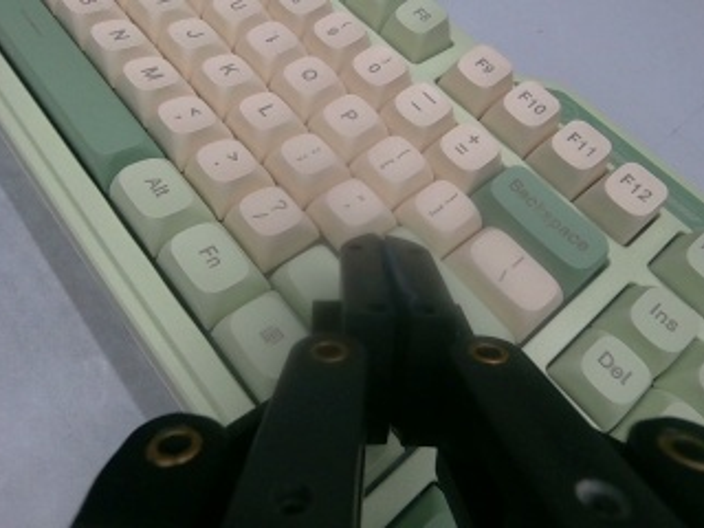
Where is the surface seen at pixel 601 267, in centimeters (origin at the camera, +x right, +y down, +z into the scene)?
(6.7, 0.1, 12.9)

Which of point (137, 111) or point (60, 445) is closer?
point (60, 445)

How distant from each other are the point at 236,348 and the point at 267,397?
1.3 cm

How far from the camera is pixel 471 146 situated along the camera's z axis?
13.4 centimetres

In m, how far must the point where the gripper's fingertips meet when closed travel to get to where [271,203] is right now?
0.03

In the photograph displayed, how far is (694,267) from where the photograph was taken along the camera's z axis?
123mm

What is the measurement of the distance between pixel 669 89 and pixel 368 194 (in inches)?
7.78

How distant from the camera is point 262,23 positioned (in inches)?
5.93

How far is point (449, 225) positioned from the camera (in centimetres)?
12.3

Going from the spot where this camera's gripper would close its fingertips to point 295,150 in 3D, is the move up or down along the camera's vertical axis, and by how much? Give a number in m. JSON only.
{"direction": "up", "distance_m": 0.036}

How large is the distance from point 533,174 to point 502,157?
13 millimetres

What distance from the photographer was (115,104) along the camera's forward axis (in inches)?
4.94

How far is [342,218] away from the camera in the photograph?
0.387ft

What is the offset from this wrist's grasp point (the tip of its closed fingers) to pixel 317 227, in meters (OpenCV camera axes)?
(-0.015, -0.016, 0.008)

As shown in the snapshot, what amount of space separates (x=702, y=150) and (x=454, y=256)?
0.17 meters

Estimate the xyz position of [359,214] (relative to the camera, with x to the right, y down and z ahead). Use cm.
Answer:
(0.2, -1.2, 11.9)

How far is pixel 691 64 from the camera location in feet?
0.81

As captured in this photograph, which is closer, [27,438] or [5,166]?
[27,438]

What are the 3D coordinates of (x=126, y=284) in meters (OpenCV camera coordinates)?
(-0.052, 0.005, 0.109)

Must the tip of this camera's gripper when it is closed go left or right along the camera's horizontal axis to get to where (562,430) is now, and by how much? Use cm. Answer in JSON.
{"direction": "right", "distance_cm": 1.9}

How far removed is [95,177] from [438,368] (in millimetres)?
99

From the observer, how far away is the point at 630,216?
129mm

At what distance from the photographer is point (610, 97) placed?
0.22m

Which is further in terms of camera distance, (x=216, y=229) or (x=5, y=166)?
(x=5, y=166)

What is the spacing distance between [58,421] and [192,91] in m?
0.09
